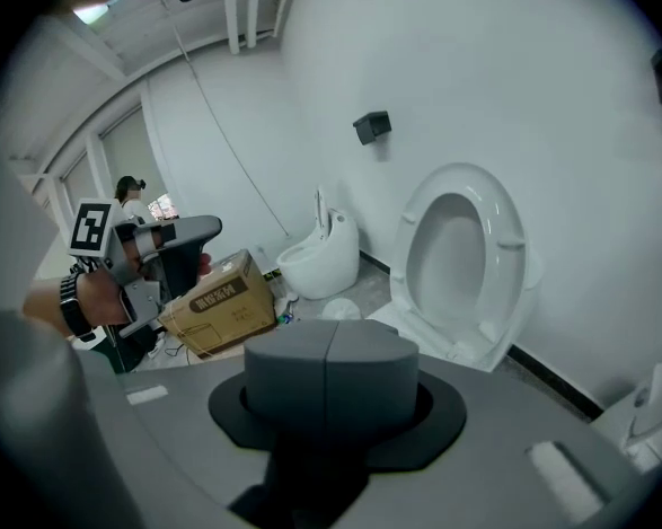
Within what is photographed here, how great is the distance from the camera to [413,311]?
0.494 metres

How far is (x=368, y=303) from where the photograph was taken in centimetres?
117.9

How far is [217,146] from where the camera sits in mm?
1254

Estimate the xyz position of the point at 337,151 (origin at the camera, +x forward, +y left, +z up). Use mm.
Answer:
(1179, -44, 880)

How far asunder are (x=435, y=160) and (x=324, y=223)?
74.7 cm

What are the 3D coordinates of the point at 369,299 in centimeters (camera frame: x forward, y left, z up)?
(121.0, -28.0, -25.8)

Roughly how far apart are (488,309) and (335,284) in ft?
3.599

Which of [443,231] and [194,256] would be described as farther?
[443,231]

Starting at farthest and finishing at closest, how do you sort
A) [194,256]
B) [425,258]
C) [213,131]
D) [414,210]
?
[213,131] > [425,258] > [414,210] > [194,256]

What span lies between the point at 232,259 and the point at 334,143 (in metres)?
1.172

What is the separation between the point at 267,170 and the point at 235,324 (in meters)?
1.410

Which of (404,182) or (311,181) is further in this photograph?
(311,181)

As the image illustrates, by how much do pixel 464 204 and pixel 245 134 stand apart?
1.862 m

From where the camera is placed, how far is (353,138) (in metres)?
0.931

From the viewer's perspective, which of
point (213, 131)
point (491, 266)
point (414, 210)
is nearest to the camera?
point (491, 266)

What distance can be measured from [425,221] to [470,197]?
0.138 meters

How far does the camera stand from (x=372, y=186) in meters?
1.021

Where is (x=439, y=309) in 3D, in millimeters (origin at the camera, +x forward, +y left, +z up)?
(420, -305, -130)

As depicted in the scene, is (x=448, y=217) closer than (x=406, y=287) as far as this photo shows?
Yes

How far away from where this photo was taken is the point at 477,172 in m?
0.225

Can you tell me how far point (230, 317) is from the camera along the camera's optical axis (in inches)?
42.76

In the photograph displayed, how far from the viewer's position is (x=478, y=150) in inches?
14.70

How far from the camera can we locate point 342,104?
83.2 cm
